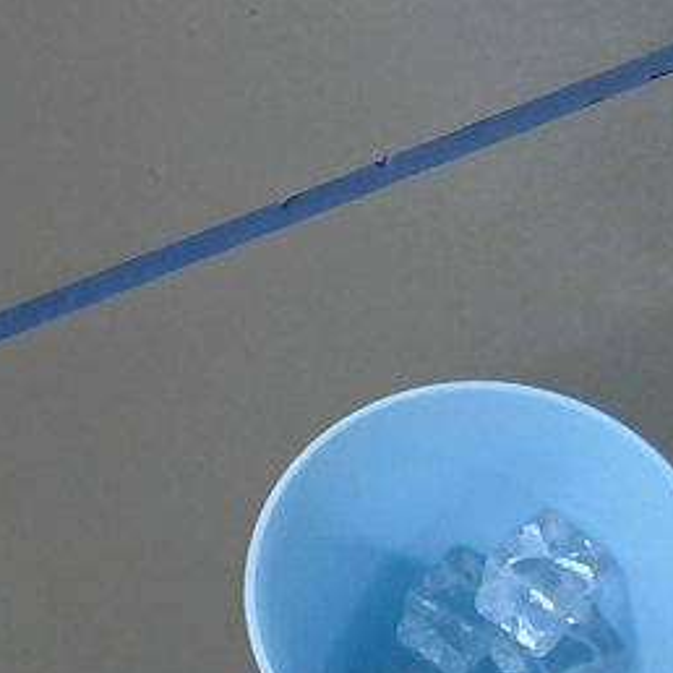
After a quarter turn to the right, which edge would the ice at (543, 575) be closer to, the bottom or top?
bottom
Scanning this photo from bottom to top, which do you reach first, the light blue cup or the ice?
the ice
Suppose a gust pushed the light blue cup rightward in the camera's view. Would that bring it nearer to the ice side to side?
yes
